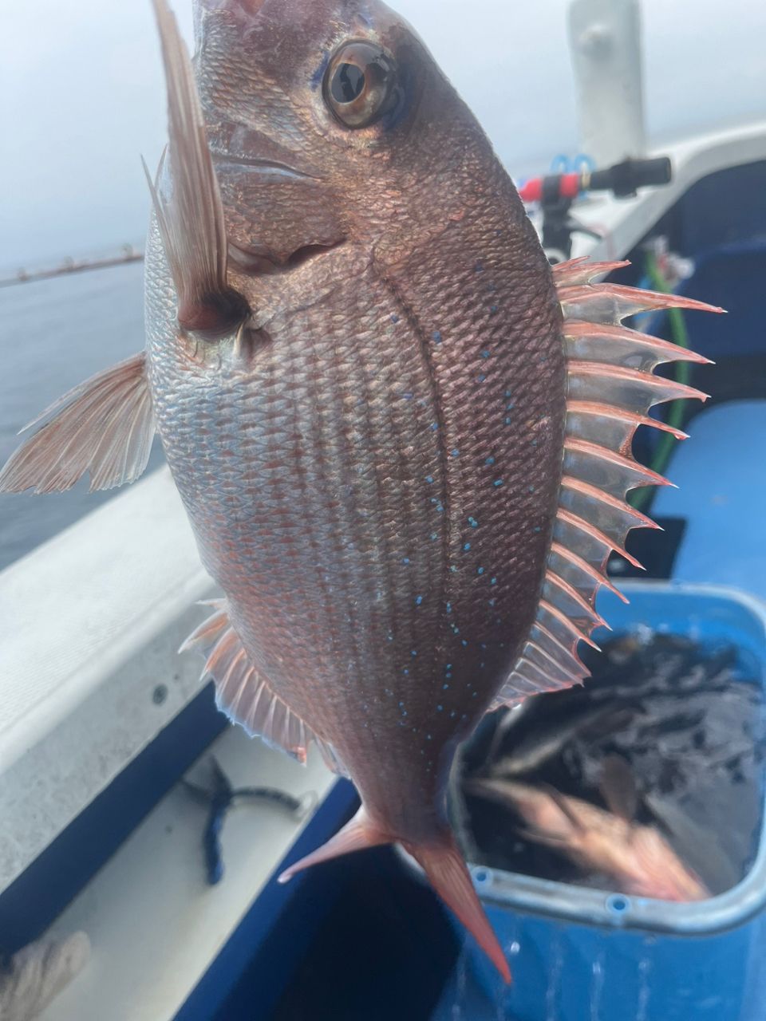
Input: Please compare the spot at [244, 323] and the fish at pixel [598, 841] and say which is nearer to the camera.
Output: Looks like the spot at [244, 323].
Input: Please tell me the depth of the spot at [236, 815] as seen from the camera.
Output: Approximately 66.2 centimetres.
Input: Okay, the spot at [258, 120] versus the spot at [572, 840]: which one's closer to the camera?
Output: the spot at [258, 120]
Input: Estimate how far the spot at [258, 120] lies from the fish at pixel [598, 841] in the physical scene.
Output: 57.6 centimetres or so.
